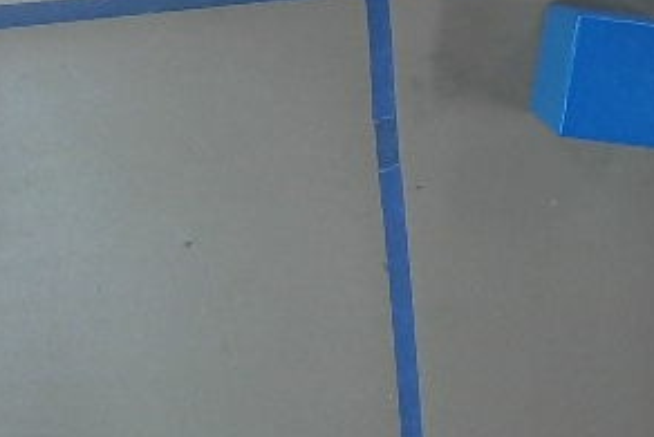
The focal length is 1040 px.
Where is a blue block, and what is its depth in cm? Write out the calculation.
Pixel: (614, 72)
Edges: (604, 140), (624, 16)
Size in pixels = √((624 - 604)² + (140 - 16)²) = 126 px
Real size ≈ 4.9 cm
Depth = focal length · real size / size in pixels = 1040 · 4.9 / 126 = 40.4 cm
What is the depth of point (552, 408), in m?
0.487
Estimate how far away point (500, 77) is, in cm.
45.6
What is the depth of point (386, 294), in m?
0.474
